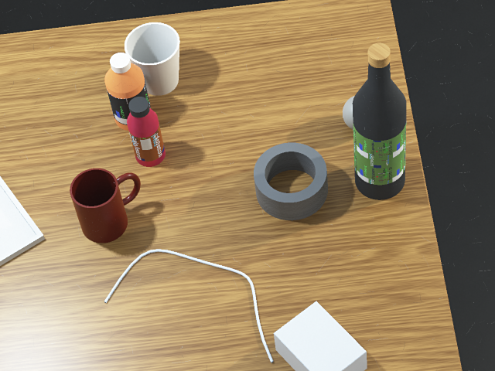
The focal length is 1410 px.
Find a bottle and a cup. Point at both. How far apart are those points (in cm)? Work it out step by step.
Bottle: pixel (145, 133), depth ~ 212.0 cm
Cup: pixel (155, 56), depth ~ 228.3 cm
Difference across the image ~ 13.1 cm
Depth difference = 228.3 - 212.0 = 16.3 cm
Total distance = sqrt(difference across the image**2 + depth difference**2) = sqrt(13.1**2 + 16.3**2) = 20.9 cm
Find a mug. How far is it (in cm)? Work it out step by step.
Position in the image: (97, 192)
Edge pixels: (97, 242), (107, 170)
Size in the image = sqrt((107 - 97)**2 + (242 - 170)**2) = 73 px
Physical size ~ 11.2 cm
Distance from the camera = focal length * physical size / size in the image = 1410 * 11.2 / 73 = 216.3 cm
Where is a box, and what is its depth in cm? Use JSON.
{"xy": [319, 343], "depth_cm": 193.4}
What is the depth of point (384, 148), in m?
2.013
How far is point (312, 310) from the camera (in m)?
1.965
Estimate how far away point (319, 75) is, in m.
2.267
